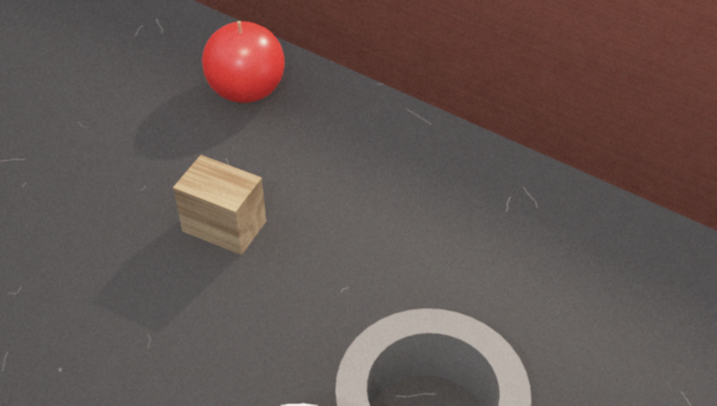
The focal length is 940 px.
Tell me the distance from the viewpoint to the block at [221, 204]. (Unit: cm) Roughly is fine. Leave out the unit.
63

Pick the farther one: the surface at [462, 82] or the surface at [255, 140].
surface at [462, 82]

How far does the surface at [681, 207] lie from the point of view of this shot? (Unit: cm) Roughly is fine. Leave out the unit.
116

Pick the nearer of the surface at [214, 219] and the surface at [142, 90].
surface at [214, 219]

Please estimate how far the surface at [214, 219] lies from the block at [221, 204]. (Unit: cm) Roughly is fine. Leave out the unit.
2

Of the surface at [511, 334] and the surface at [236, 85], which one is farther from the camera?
surface at [236, 85]

